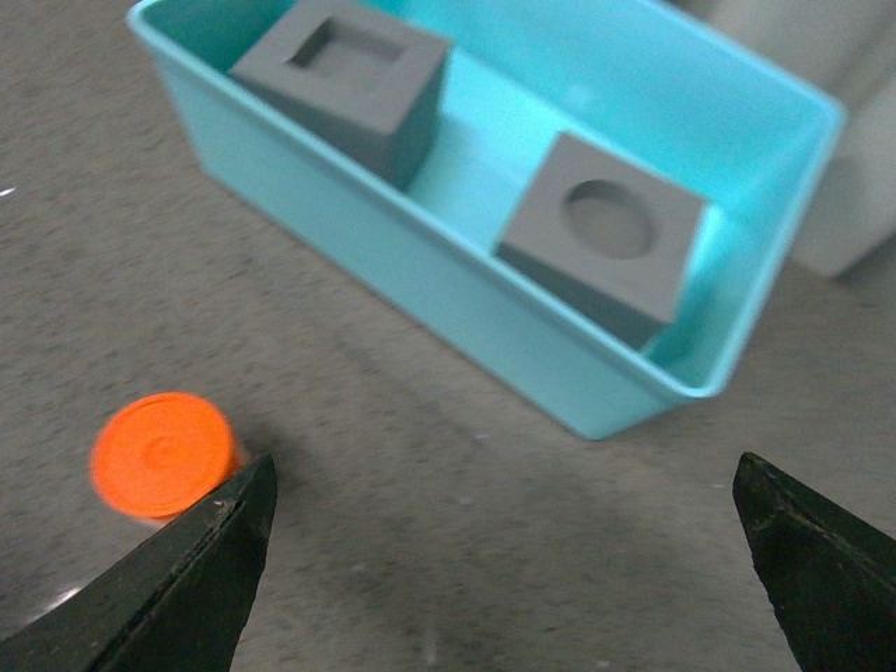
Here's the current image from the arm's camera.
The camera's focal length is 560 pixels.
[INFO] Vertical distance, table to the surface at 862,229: 0.040 m.
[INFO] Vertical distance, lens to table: 0.284 m.
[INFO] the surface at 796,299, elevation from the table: 0.000 m.
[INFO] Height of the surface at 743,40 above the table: 0.097 m.
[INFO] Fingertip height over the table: 0.187 m.
